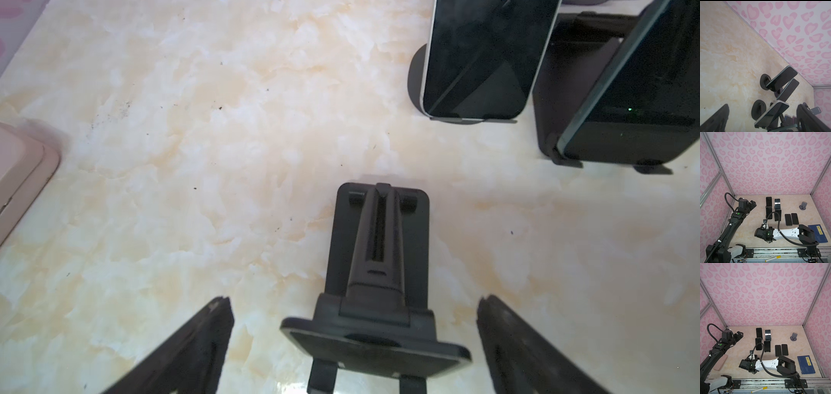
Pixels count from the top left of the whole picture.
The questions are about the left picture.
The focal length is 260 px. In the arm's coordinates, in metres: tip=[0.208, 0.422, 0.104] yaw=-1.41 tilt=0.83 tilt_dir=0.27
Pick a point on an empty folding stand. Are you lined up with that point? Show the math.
Empty folding stand: pixel (375, 284)
Spot straight below the gripper: (353, 307)
Gap right in the picture ≈ 0.008 m
Gap up in the picture ≈ 0.008 m
Picture right, in the arm's axes = (cos(yaw), sin(yaw)) = (cos(-1.41), sin(-1.41)) = (0.160, -0.987)
Picture up, in the arm's axes = (-sin(yaw), cos(yaw)) = (0.987, 0.160)
Move = gap right × picture right + gap up × picture up = 0.008 × (0.160, -0.987) + 0.008 × (0.987, 0.160) = (0.009, -0.007) m
Goal = tip + move = (0.208, 0.422) + (0.009, -0.007) = (0.217, 0.415) m
Length of the move = √(0.009² + (-0.007)²) = 0.011 m
Lined up (within 0.02 m)? 0.011 < 0.02, so yes
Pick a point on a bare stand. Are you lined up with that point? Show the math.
Bare stand: pixel (378, 252)
Spot straight below the gripper: (353, 307)
Gap right in the picture ≈ 0.011 m
Gap up in the picture ≈ 0.022 m
Picture right, in the arm's axes = (cos(yaw), sin(yaw)) = (cos(-1.41), sin(-1.41)) = (0.160, -0.987)
Picture up, in the arm's axes = (-sin(yaw), cos(yaw)) = (0.987, 0.160)
Move = gap right × picture right + gap up × picture up = 0.011 × (0.160, -0.987) + 0.022 × (0.987, 0.160) = (0.023, -0.007) m
Goal = tip + move = (0.208, 0.422) + (0.023, -0.007) = (0.231, 0.415) m
Length of the move = √(0.023² + (-0.007)²) = 0.024 m
Lined up (within 0.02 m)? 0.024 ≥ 0.02, so no
